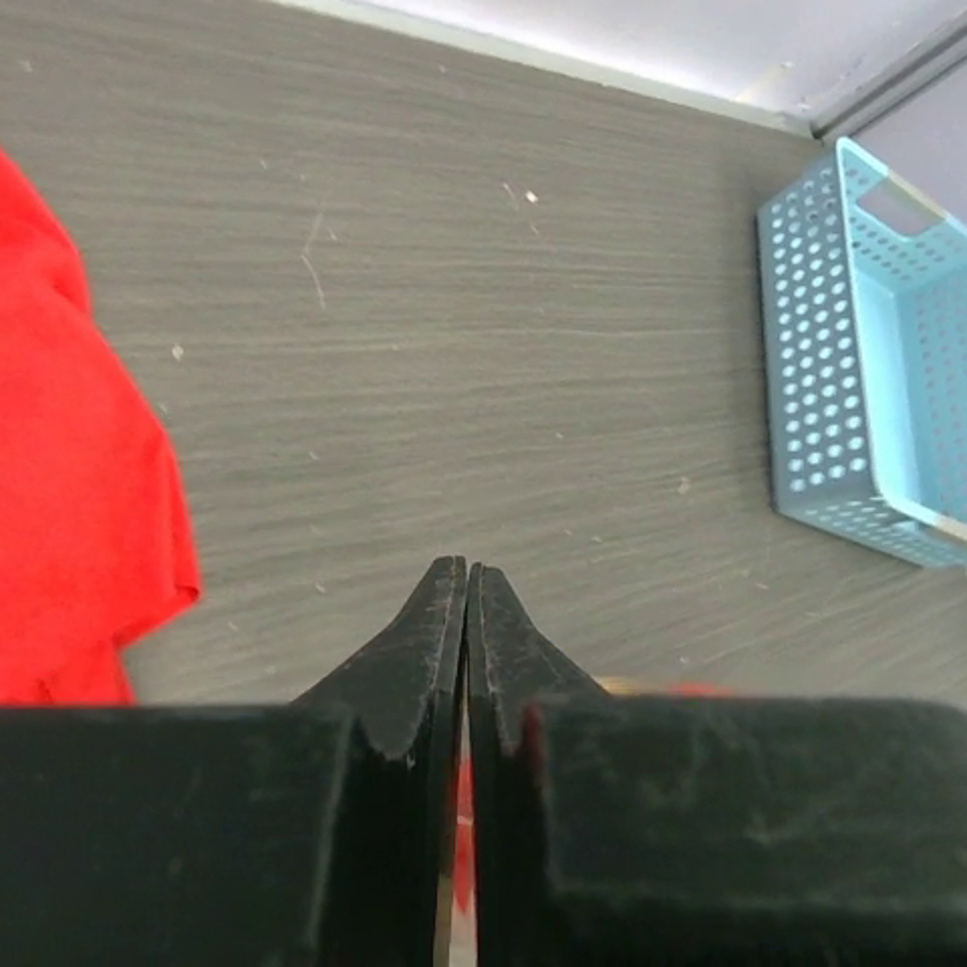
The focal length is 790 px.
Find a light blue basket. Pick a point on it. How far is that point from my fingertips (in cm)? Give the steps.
Where the fingertips would meet: at (462, 577), depth ≈ 14.9 cm
Light blue basket: at (901, 454), depth ≈ 66.4 cm
Ahead = object depth - fingertip depth = 66.4 - 14.9 = 51.5 cm
Right of the fingertips ≈ 36.4 cm
Down from the fingertips ≈ -4.5 cm
Total distance = √(ahead² + right² + down²) = √(51.5² + 36.4² + (-4.5)²) = 63.2 cm
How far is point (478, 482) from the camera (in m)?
0.423
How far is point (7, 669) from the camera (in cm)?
26.1
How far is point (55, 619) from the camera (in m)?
0.277
